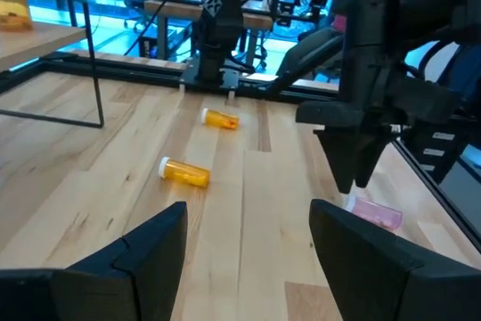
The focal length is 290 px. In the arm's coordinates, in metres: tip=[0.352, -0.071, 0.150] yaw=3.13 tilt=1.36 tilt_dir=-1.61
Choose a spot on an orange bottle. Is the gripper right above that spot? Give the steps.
Orange bottle: at (10, 13)
Spot straight below the gripper: below the image
Gap right in the image: about -0.254 m
Gap up in the image: about 0.275 m
Image right, in the arm's axes = (cos(yaw), sin(yaw)) = (cos(3.13), sin(3.13)) = (-1.000, 0.012)
Image up, in the arm's axes = (-sin(yaw), cos(yaw)) = (-0.012, -1.000)
Move = gap right * image right + gap up * image up = -0.254 * (-1.000, 0.012) + 0.275 * (-0.012, -1.000) = (0.251, -0.278) m
Goal = tip + move = (0.352, -0.071) + (0.251, -0.278) = (0.603, -0.349) m
Length of the move = sqrt(0.251^2 + (-0.278)^2) = 0.375 m
Lined up (within 0.02 m)? 0.375 >= 0.02, so no
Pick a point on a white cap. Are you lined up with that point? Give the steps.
White cap: at (164, 163)
Spot straight below the gripper: below the image
Gap right in the image: about -0.068 m
Gap up in the image: about 0.222 m
Image right, in the arm's axes = (cos(yaw), sin(yaw)) = (cos(3.13), sin(3.13)) = (-1.000, 0.012)
Image up, in the arm's axes = (-sin(yaw), cos(yaw)) = (-0.012, -1.000)
Move = gap right * image right + gap up * image up = -0.068 * (-1.000, 0.012) + 0.222 * (-0.012, -1.000) = (0.065, -0.223) m
Goal = tip + move = (0.352, -0.071) + (0.065, -0.223) = (0.417, -0.294) m
Length of the move = sqrt(0.065^2 + (-0.223)^2) = 0.232 m
Lined up (within 0.02 m)? 0.232 >= 0.02, so no
